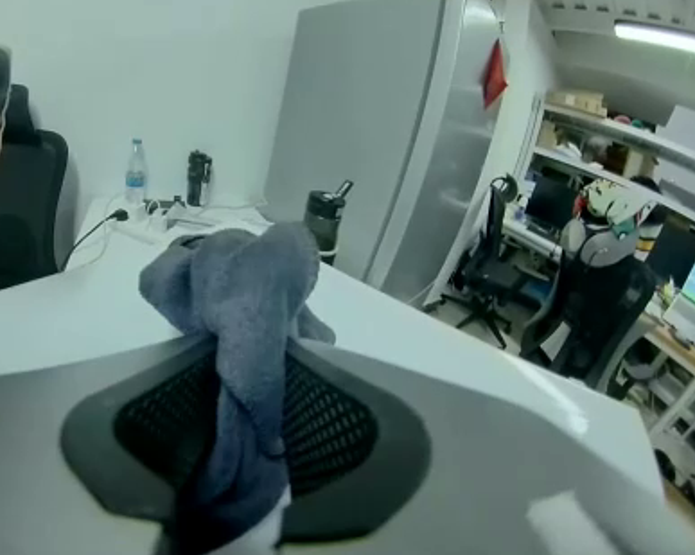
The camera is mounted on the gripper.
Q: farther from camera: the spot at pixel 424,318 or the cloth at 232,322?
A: the spot at pixel 424,318
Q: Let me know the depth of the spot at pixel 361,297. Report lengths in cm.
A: roughly 23.9 cm
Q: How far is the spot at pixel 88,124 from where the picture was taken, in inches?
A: roughly 18.7 in
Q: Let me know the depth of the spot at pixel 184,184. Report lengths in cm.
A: roughly 79.8 cm
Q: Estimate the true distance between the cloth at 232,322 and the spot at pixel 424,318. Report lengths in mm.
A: roughly 184 mm
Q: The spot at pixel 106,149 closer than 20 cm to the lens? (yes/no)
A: no
